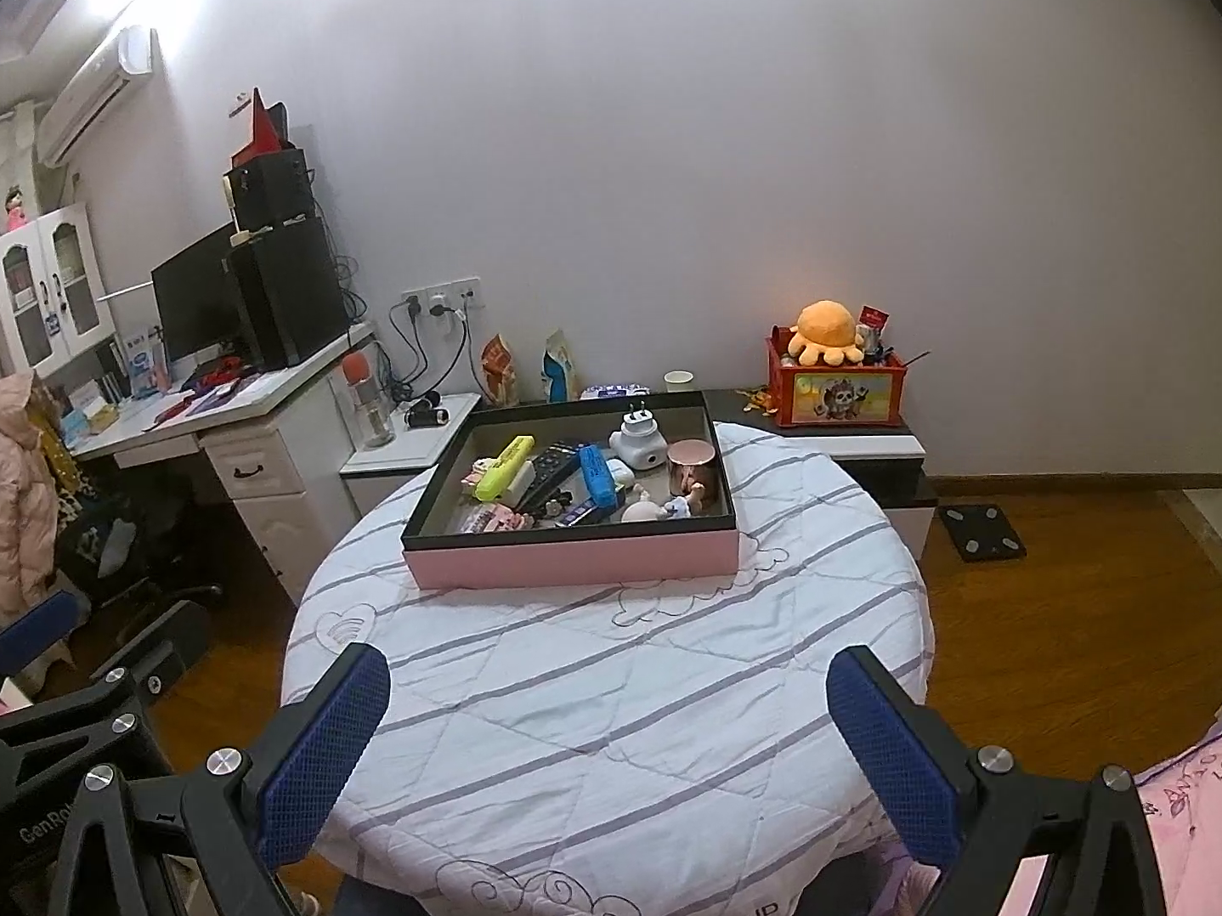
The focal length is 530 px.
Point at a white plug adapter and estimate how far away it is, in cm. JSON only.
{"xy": [638, 440], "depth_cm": 54.3}
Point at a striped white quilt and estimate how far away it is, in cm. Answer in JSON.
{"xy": [598, 685], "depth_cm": 35.2}
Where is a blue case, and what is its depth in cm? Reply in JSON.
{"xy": [598, 474], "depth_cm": 50.2}
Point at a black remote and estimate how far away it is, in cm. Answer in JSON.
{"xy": [553, 468], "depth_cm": 56.1}
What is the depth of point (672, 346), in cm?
139.3
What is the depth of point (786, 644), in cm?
35.5
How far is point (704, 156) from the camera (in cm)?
107.8
